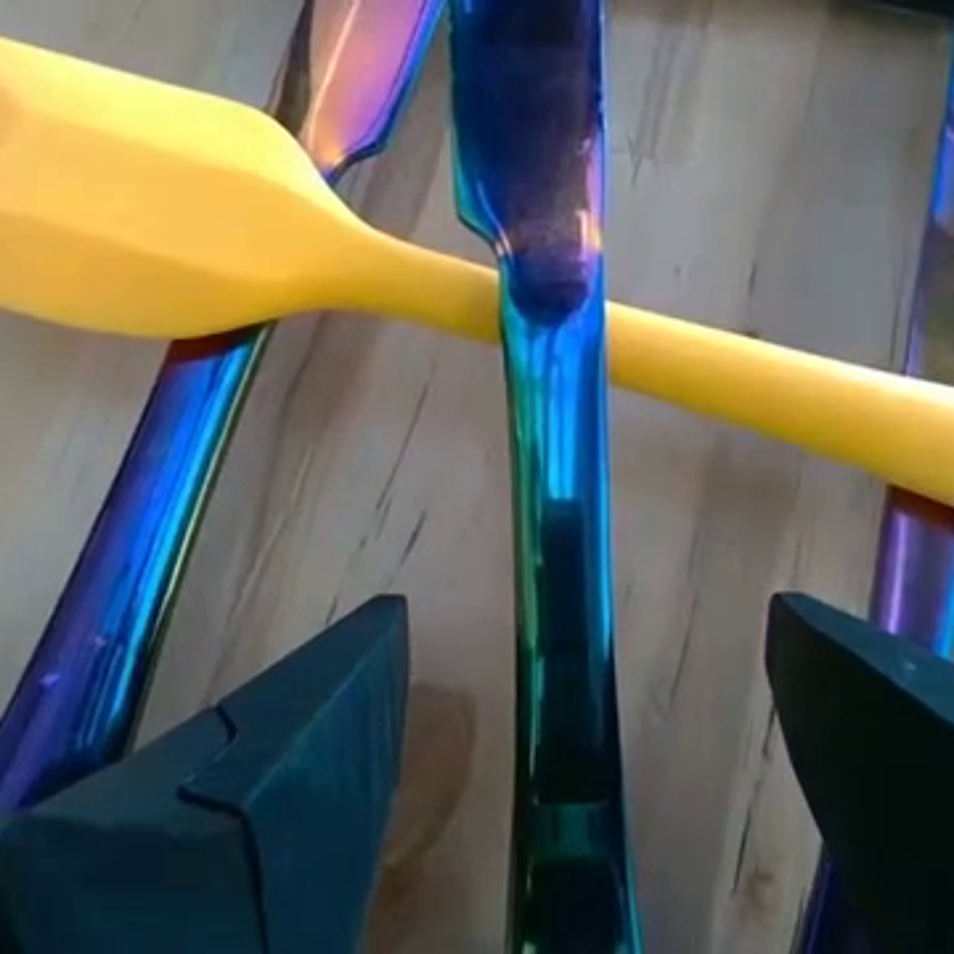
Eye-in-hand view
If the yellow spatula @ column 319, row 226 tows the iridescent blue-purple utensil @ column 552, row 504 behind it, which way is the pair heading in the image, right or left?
Left.
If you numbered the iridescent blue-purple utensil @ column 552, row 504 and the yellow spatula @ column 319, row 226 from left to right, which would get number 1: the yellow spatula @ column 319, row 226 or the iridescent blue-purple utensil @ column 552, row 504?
The yellow spatula.
